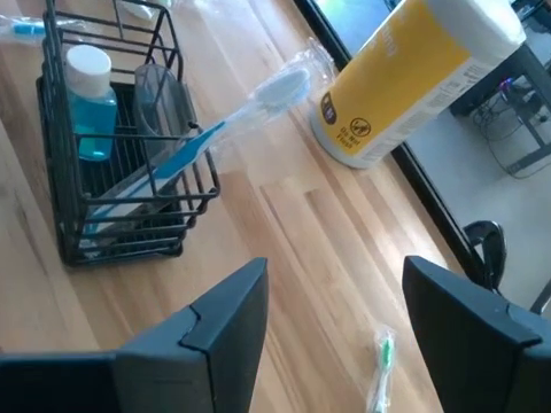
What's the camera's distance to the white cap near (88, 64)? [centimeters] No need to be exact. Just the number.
22
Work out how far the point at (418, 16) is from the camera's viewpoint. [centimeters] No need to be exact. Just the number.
31
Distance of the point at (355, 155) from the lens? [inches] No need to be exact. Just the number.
17
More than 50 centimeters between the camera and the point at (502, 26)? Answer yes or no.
No
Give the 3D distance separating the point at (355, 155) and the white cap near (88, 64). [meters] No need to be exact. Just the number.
0.29
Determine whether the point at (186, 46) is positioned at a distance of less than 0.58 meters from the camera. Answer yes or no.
Yes
